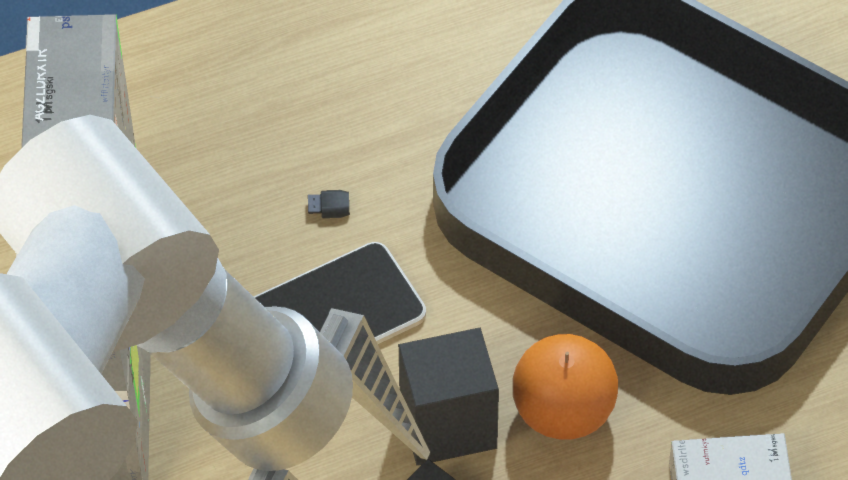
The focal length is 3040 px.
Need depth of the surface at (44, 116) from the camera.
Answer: About 179 cm.
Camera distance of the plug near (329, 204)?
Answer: About 207 cm.
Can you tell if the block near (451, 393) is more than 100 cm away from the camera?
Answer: Yes.
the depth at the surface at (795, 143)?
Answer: About 211 cm.
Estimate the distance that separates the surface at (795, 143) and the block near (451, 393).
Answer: About 35 cm.
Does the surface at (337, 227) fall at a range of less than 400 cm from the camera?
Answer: Yes.
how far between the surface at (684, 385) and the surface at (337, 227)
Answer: About 26 cm.
